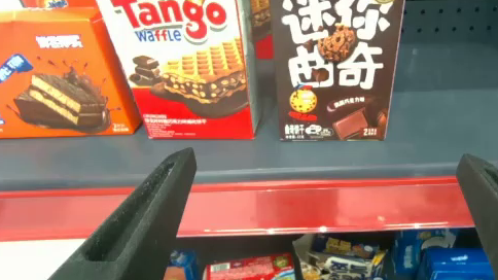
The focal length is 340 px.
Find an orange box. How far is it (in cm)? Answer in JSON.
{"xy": [48, 86], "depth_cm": 27.6}
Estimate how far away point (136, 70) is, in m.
0.260
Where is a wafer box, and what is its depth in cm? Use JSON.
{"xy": [179, 32], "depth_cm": 24.1}
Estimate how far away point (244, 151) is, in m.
0.286
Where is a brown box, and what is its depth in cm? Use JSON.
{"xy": [334, 28], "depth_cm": 23.4}
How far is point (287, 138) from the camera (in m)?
0.292
